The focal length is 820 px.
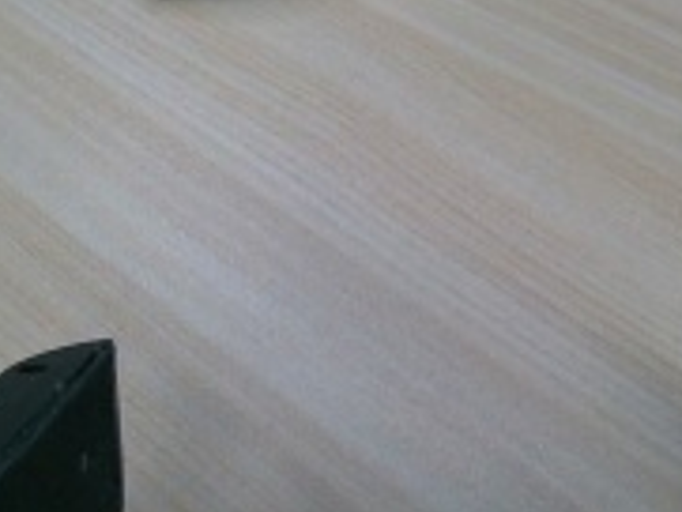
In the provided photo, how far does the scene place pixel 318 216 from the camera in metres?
0.15

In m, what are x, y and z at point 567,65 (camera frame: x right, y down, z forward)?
(0.047, -0.039, 0.171)

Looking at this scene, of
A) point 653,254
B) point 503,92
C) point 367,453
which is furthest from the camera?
point 503,92

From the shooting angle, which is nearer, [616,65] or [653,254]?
[653,254]

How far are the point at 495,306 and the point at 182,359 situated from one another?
5.3cm

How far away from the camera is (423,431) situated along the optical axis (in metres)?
0.13

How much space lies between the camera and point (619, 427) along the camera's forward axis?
12.7 centimetres

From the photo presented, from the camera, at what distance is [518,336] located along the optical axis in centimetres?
13.6

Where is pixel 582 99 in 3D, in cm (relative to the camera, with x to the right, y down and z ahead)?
(4.8, -3.1, 16.6)

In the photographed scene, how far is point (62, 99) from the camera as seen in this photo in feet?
0.53

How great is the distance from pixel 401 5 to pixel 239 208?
0.06m

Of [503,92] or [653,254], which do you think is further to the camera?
[503,92]

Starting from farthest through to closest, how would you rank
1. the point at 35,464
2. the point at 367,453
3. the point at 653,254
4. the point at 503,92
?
the point at 503,92
the point at 653,254
the point at 367,453
the point at 35,464

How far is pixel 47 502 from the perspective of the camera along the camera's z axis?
7.3 centimetres

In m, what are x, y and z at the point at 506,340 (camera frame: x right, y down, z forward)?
(0.028, 0.014, 0.135)

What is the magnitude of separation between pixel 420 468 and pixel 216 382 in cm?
3.5

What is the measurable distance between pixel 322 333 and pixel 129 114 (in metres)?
0.06

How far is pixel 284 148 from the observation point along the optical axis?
0.515 feet

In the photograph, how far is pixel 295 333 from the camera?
135 millimetres

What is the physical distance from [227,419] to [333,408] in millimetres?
17

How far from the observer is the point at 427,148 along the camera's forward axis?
0.517 ft

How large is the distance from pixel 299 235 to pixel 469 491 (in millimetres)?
53

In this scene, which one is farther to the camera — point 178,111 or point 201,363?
point 178,111
